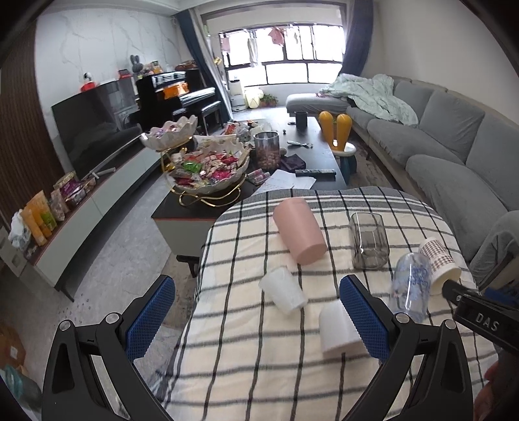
[request] Hit the television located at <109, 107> sideways toward the nearest side edge of the frame. Which way is that, right or left?
(a) left
(b) right
[reply] (a)
[request] Suppose a robot must pull the television, not push it, so it ends up further off-centre in the image. Which side of the television should the gripper hold, right or left?
(a) left
(b) right
[reply] (a)
[request] Of the statements the television is nearer or the white cup located at <278, 284> is nearer, regarding closeness to the lens, which one is an error?
(a) the television is nearer
(b) the white cup is nearer
[reply] (a)
[request] Which of the pink cup located at <300, 231> or the television could a straight wire from the camera reach only using the longer length?
(a) the pink cup
(b) the television
[reply] (b)
